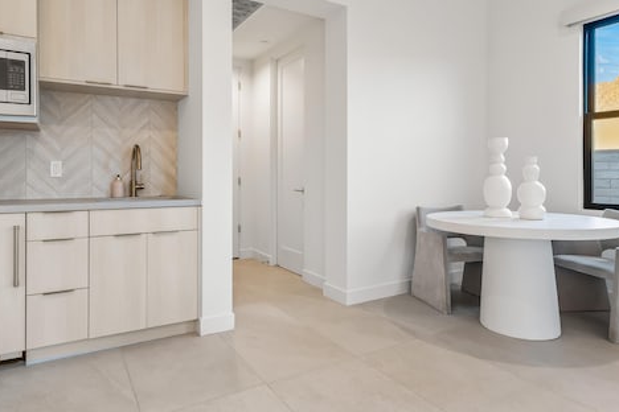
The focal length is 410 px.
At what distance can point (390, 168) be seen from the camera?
3.68 m

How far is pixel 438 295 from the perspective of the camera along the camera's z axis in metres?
3.34

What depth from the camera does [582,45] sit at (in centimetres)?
357

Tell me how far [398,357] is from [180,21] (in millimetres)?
2656

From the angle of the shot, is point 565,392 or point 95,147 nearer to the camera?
point 565,392

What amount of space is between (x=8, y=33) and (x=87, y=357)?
1.91m

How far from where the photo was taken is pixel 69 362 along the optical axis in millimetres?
2360

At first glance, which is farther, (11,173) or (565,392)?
(11,173)

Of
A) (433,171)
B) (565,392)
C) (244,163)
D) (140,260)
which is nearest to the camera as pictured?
(565,392)

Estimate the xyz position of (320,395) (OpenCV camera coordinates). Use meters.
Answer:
(0.05, 0.91, 2.07)

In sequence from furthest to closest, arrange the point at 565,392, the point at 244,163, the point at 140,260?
the point at 244,163 → the point at 140,260 → the point at 565,392

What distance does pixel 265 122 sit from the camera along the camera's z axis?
5016mm

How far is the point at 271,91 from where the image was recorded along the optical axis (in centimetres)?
488

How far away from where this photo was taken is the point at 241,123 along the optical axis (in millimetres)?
5224

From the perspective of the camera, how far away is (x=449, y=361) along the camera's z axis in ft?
8.08

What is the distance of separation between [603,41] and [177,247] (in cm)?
380

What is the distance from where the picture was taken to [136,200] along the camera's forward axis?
2.64 metres

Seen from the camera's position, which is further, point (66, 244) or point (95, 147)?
point (95, 147)

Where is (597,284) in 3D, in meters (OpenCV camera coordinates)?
(2.24, 0.60, 3.41)

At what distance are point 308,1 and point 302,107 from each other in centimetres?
133

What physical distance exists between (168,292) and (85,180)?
41.0 inches

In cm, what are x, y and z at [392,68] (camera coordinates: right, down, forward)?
(72, -123, 362)

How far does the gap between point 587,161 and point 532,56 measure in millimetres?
1097
